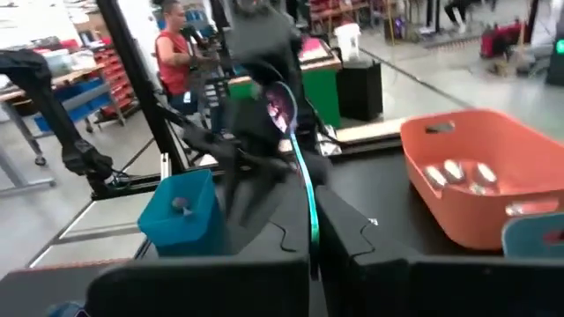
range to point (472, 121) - 0.6 m
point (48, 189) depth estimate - 3.2 m
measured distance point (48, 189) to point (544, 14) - 5.7 m
